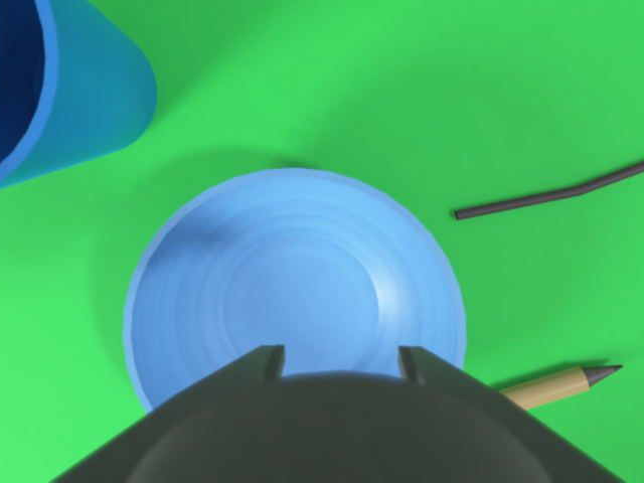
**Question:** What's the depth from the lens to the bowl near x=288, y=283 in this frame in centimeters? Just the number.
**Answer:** 24.4

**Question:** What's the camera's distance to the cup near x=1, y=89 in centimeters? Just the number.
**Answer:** 21.4

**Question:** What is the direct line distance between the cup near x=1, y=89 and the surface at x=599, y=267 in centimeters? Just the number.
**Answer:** 25.4

